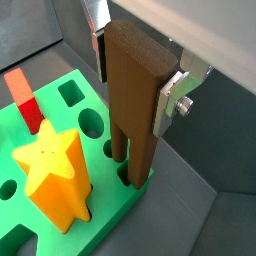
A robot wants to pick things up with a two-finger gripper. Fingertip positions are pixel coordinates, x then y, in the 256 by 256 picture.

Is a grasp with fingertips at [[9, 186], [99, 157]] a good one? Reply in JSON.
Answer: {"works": true}

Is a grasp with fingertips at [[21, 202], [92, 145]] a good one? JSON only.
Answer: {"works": true}

